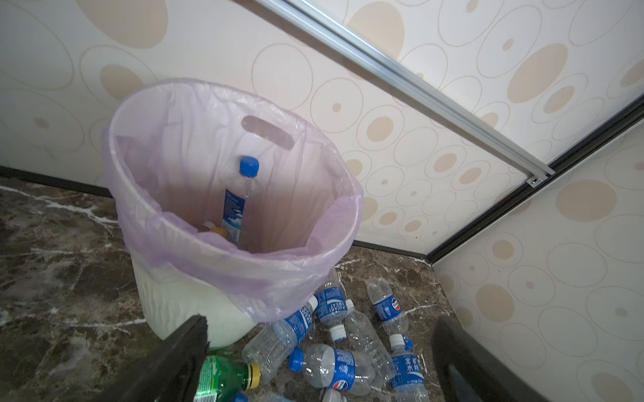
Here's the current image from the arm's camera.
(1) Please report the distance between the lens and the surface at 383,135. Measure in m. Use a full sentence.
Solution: The camera sees the surface at 383,135 at a depth of 0.499 metres.
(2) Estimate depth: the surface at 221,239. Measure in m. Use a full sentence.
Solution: Judging by eye, the surface at 221,239 is 0.169 metres from the camera.
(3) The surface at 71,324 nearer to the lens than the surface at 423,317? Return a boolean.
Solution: True
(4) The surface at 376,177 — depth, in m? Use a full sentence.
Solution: Looking through the camera, the surface at 376,177 is about 0.589 metres away.
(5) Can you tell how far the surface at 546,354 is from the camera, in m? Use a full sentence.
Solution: The camera sees the surface at 546,354 at a depth of 0.580 metres.
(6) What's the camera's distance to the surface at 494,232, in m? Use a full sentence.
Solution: Relative to the camera, the surface at 494,232 sits at a depth of 0.740 metres.
